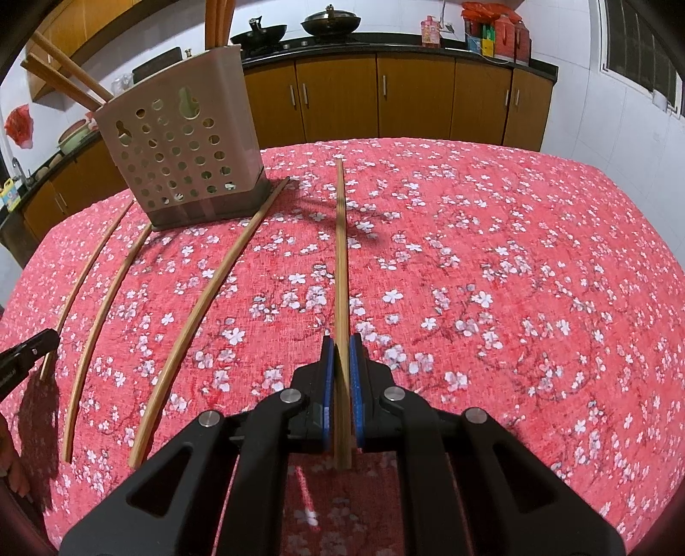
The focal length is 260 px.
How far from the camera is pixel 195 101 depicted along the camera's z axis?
13.0 centimetres

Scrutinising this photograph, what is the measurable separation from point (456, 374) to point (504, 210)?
16.6 centimetres

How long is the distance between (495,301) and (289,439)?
136 mm

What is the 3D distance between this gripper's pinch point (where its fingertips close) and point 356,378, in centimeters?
4.3

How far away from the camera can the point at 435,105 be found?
3.621ft

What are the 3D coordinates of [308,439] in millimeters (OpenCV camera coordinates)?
(-9, 43, 61)

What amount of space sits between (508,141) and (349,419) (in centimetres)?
179.5

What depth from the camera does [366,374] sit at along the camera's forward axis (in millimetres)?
88

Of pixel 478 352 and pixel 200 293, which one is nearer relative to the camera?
pixel 478 352

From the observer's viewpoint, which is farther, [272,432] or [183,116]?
[183,116]

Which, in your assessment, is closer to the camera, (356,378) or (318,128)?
(356,378)

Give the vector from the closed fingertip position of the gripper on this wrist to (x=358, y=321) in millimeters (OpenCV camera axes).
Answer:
(8, -13, 11)

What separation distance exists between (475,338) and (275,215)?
0.174 metres

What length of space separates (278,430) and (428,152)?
0.315 meters

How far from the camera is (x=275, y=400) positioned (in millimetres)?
73

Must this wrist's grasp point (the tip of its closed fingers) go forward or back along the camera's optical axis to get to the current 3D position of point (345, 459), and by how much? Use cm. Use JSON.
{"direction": "back", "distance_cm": 3.5}

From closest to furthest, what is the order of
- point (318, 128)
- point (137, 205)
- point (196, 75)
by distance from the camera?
point (196, 75) < point (137, 205) < point (318, 128)

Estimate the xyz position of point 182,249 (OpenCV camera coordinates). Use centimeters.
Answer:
(-13.6, -2.5, 19.5)

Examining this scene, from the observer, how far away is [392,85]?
1019mm

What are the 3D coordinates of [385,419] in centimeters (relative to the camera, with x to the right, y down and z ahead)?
(1.3, 4.2, 6.9)

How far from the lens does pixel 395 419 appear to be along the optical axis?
0.227 feet

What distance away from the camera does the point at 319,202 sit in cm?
21.8

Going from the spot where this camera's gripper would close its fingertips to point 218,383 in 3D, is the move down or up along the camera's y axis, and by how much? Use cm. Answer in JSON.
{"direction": "down", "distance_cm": 1.9}

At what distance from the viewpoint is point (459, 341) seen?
0.415ft

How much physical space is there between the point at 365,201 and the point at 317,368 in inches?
6.25

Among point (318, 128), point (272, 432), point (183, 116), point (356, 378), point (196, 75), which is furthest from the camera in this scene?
point (318, 128)

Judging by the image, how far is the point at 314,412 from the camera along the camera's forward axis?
7.0 cm
